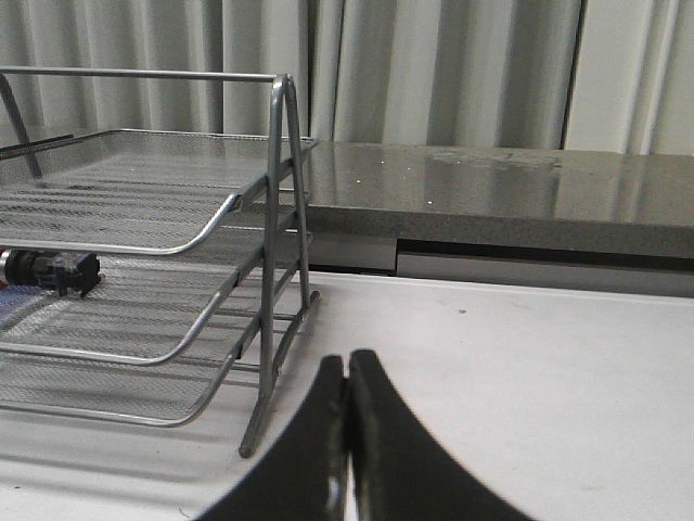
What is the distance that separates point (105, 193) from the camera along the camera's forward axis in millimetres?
480

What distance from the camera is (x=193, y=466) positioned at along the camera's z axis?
382mm

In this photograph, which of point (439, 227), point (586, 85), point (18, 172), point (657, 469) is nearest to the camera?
point (657, 469)

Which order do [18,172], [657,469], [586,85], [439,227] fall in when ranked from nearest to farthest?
[657,469] → [18,172] → [439,227] → [586,85]

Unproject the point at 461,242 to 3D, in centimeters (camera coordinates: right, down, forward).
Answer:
(14.9, -0.7, 67.4)

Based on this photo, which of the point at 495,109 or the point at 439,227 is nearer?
the point at 439,227

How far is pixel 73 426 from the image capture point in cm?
41.7

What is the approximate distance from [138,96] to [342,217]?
93.6 centimetres

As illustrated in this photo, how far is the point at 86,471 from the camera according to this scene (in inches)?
14.72

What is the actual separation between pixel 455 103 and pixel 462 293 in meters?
0.84

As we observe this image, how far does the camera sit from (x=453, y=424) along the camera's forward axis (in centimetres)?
43.1

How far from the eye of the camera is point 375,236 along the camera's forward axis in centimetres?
69.2

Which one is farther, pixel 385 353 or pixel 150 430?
pixel 385 353

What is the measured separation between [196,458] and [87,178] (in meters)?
0.31

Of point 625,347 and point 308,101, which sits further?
point 308,101

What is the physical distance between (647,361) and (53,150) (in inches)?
24.79

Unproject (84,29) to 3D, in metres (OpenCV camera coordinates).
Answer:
(-0.670, -0.562, 1.390)

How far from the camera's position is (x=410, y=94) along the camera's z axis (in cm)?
134.4

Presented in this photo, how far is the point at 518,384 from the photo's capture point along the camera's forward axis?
0.49m

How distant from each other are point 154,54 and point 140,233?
115.5 cm

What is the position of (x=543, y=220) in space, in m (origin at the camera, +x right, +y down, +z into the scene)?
(0.242, -0.033, 0.649)

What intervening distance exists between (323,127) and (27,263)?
3.409ft

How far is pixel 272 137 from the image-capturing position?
403mm
